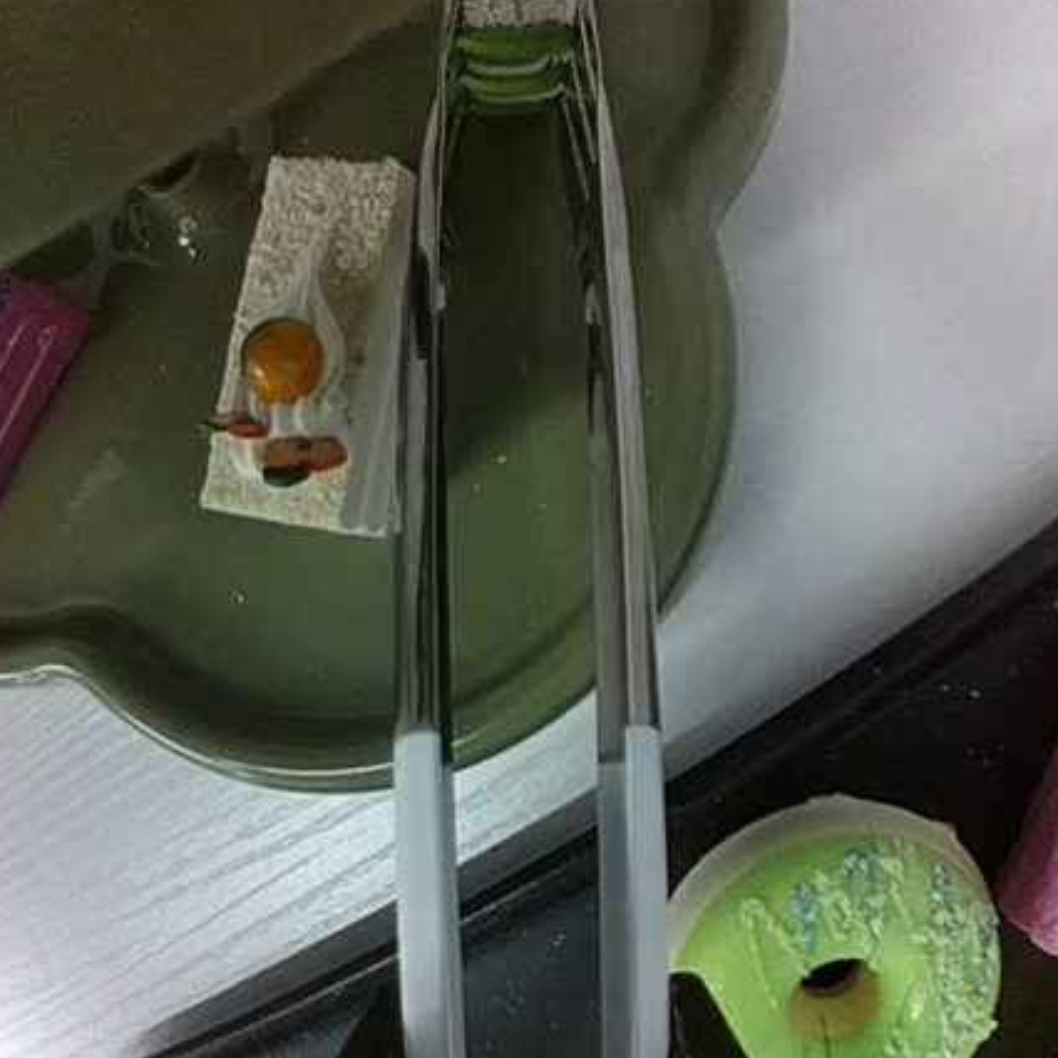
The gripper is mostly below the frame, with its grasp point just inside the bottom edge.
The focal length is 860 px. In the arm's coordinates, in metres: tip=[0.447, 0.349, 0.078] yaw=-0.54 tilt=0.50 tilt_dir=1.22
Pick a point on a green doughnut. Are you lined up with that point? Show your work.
Green doughnut: pixel (833, 925)
Where the gripper would land: (572, 889)
Gap right in the picture ≈ 0.043 m
Gap up in the picture ≈ -0.004 m
Picture right, in the arm's axes = (cos(yaw), sin(yaw)) = (cos(-0.54), sin(-0.54)) = (0.858, -0.514)
Picture up, in the arm's axes = (-sin(yaw), cos(yaw)) = (0.514, 0.858)
Move = gap right · picture right + gap up · picture up = 0.043 · (0.858, -0.514) + (-0.004) · (0.514, 0.858) = (0.035, -0.026) m
Target = tip + move = (0.447, 0.349) + (0.035, -0.026) = (0.482, 0.323) m
Distance to move = √(0.035² + (-0.026)²) = 0.044 m
Lined up (within 0.02 m)? 0.044 ≥ 0.02, so no
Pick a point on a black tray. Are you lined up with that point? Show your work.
Black tray: pixel (940, 726)
Where the gripper would land: (572, 889)
Gap right in the picture ≈ 0.073 m
Gap up in the picture ≈ 0.024 m
Picture right, in the arm's axes = (cos(yaw), sin(yaw)) = (cos(-0.54), sin(-0.54)) = (0.858, -0.514)
Picture up, in the arm's axes = (-sin(yaw), cos(yaw)) = (0.514, 0.858)
Move = gap right · picture right + gap up · picture up = 0.073 · (0.858, -0.514) + 0.024 · (0.514, 0.858) = (0.075, -0.017) m
Target = tip + move = (0.447, 0.349) + (0.075, -0.017) = (0.522, 0.332) m
Distance to move = √(0.075² + (-0.017)²) = 0.077 m
Lined up (within 0.02 m)? 0.077 ≥ 0.02, so no
